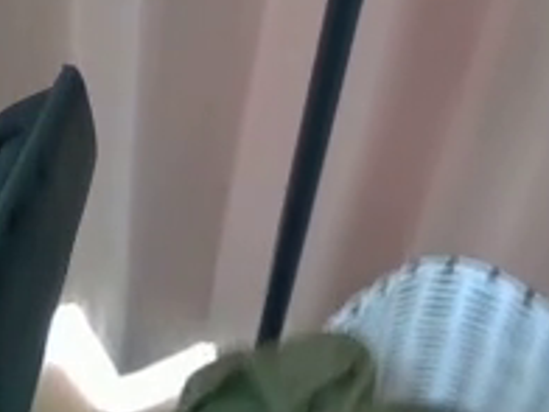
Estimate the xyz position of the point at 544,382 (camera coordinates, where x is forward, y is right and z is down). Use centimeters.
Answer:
(74.5, 22.4, 14.6)

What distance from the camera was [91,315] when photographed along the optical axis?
1148 millimetres

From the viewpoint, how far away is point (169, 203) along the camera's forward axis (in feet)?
3.426

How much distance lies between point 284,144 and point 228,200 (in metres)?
0.109

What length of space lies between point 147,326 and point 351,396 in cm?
59.6

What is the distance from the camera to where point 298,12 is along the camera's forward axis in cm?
84.8

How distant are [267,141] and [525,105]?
0.269 m

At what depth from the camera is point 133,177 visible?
1.027 meters

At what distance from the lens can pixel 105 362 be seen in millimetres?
1110

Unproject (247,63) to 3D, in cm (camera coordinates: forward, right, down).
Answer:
(89.6, -2.5, -14.1)

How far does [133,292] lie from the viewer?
1.115 m

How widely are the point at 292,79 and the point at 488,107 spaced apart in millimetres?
199

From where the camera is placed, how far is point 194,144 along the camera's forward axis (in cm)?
97.9

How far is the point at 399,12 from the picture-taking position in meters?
0.838

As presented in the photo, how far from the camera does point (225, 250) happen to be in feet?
3.551

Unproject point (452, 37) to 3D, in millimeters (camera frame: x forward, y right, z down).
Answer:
(848, 170, -160)
